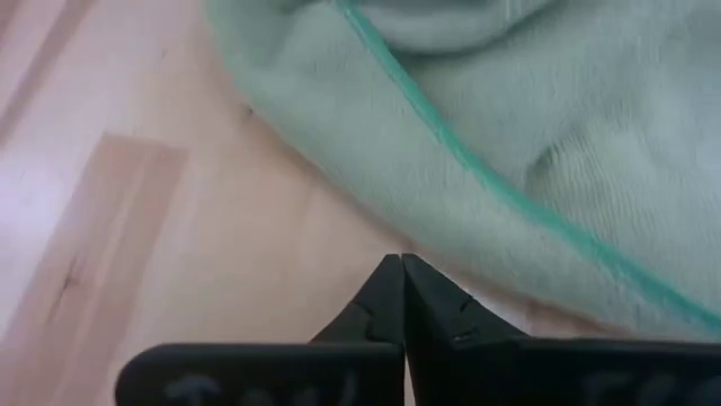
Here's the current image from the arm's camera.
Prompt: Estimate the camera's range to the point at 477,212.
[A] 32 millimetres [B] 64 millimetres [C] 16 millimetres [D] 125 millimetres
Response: D

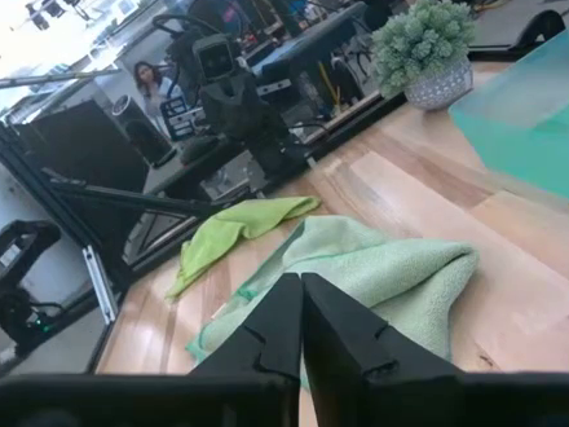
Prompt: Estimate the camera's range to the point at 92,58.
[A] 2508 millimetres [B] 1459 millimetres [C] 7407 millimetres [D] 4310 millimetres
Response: A

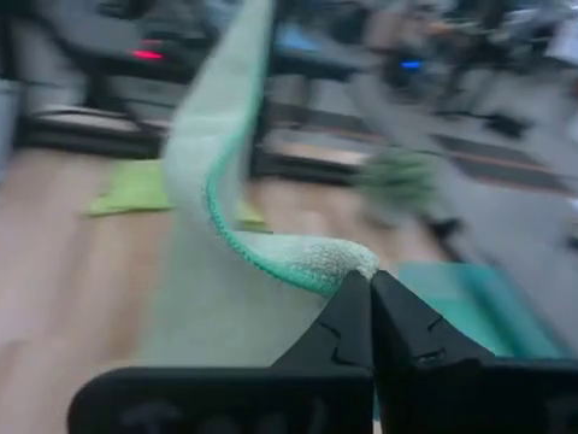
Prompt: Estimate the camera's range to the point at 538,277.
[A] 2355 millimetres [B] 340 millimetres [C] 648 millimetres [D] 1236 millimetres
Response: A

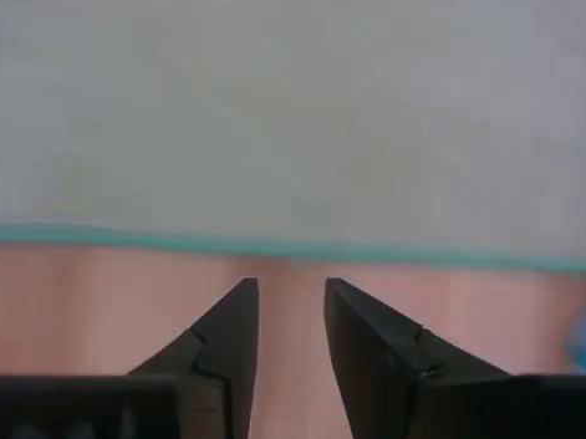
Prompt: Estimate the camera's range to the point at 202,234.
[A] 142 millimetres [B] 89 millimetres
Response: A

